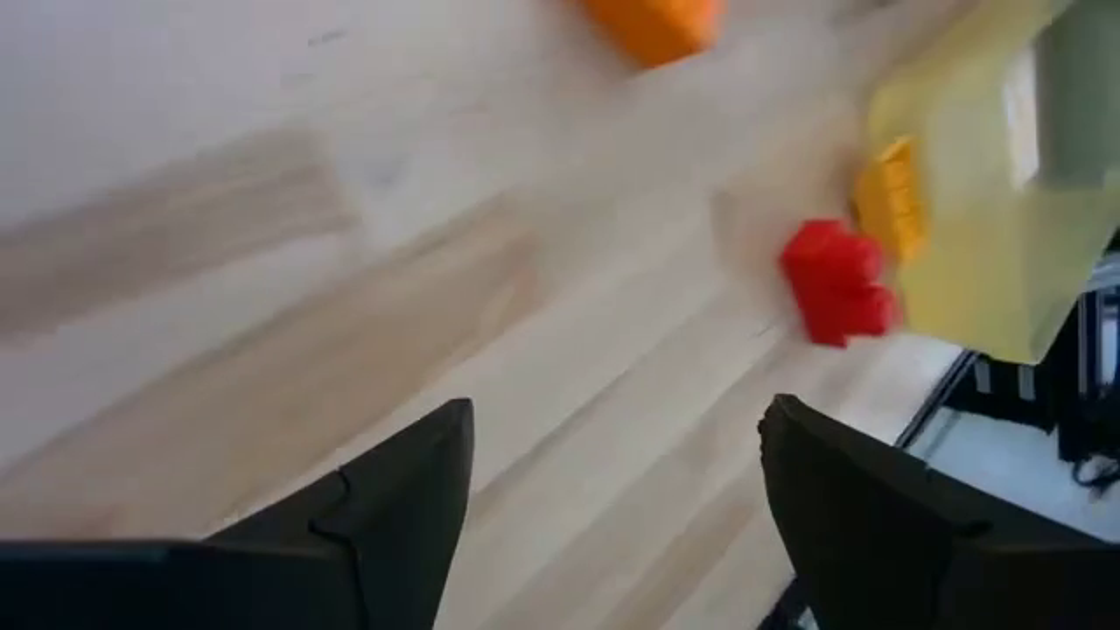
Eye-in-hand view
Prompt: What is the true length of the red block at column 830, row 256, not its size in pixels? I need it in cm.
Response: 6.1

